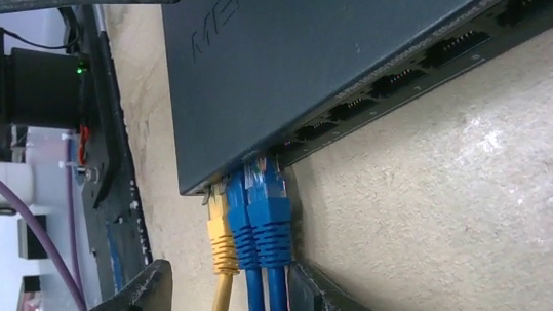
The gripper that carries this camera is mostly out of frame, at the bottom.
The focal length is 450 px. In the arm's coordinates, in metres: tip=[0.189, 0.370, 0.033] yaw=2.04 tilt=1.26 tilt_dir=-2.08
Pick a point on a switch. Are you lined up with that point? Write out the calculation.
Switch: pixel (306, 40)
Spot straight below the gripper: (251, 298)
Offset right in the picture ≈ 0.049 m
Offset up in the picture ≈ 0.066 m
Picture right, in the arm's axes = (cos(yaw), sin(yaw)) = (cos(2.04), sin(2.04)) = (-0.452, 0.892)
Picture up, in the arm's axes = (-sin(yaw), cos(yaw)) = (-0.892, -0.452)
Move = offset right · picture right + offset up · picture up = 0.049 · (-0.452, 0.892) + 0.066 · (-0.892, -0.452) = (-0.081, 0.014) m
Goal = tip + move = (0.189, 0.370) + (-0.081, 0.014) = (0.108, 0.384) m
Distance to move = √((-0.081)² + 0.014²) = 0.082 m
Lined up (within 0.02 m)? 0.082 ≥ 0.02, so no
